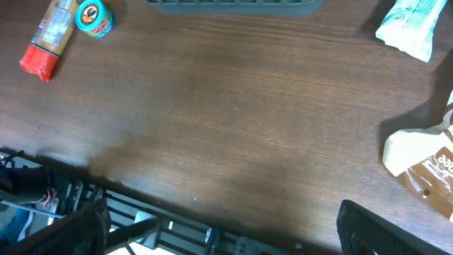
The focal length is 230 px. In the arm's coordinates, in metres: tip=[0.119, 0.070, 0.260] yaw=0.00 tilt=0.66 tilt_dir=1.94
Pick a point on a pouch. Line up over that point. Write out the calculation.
Pouch: pixel (425, 159)
Where the gripper would land: (272, 181)
Gap right in the image ≈ 0.185 m
Gap up in the image ≈ 0.030 m
Image right, in the arm's axes = (cos(yaw), sin(yaw)) = (cos(0.00), sin(0.00)) = (1.000, 0.000)
Image up, in the arm's axes = (-sin(yaw), cos(yaw)) = (0.000, 1.000)
Move = gap right · image right + gap up · image up = 0.185 · (1.000, 0.000) + 0.030 · (0.000, 1.000) = (0.185, 0.030) m
Target = tip + move = (0.119, 0.070) + (0.185, 0.030) = (0.304, 0.100) m
Distance to move = √(0.185² + 0.030²) = 0.187 m
Lined up already (within 0.02 m)? 0.187 ≥ 0.02, so no
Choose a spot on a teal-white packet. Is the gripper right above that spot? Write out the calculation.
Teal-white packet: pixel (410, 20)
Where the gripper would land: (272, 181)
Gap right in the image ≈ 0.187 m
Gap up in the image ≈ 0.211 m
Image right, in the arm's axes = (cos(yaw), sin(yaw)) = (cos(0.00), sin(0.00)) = (1.000, 0.000)
Image up, in the arm's axes = (-sin(yaw), cos(yaw)) = (0.000, 1.000)
Move = gap right · image right + gap up · image up = 0.187 · (1.000, 0.000) + 0.211 · (0.000, 1.000) = (0.187, 0.211) m
Target = tip + move = (0.119, 0.070) + (0.187, 0.211) = (0.306, 0.281) m
Distance to move = √(0.187² + 0.211²) = 0.282 m
Lined up (within 0.02 m)? 0.282 ≥ 0.02, so no
